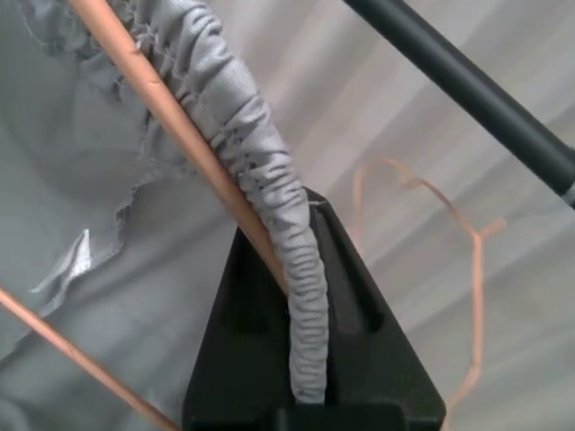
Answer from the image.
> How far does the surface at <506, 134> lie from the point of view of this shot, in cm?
I'd say 30.9 cm.
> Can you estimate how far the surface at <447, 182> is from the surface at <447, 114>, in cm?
Estimated: 14.3 cm.
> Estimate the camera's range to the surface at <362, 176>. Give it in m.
Roughly 1.013 m.
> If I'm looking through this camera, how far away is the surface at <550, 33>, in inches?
Estimated at 30.4 in.
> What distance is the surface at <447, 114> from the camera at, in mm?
Roughly 896 mm.
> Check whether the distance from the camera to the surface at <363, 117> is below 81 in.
Yes
